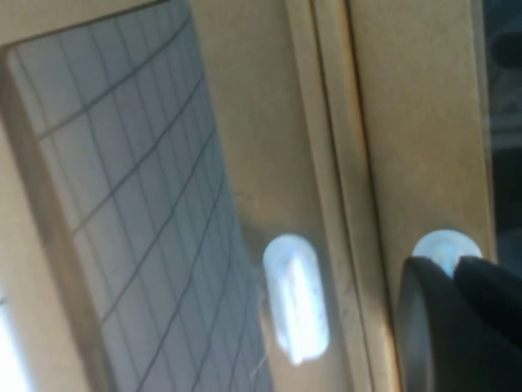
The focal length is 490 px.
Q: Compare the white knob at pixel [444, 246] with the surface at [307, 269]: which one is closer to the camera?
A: the white knob at pixel [444, 246]
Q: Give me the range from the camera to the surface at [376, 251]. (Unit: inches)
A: It's about 5.2 in away.
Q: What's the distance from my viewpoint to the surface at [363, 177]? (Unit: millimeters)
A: Depth: 125 mm.
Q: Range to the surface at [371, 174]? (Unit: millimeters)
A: About 125 mm from the camera.
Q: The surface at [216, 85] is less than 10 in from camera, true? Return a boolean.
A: true
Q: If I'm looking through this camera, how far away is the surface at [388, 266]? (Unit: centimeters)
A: That's 13.2 cm.
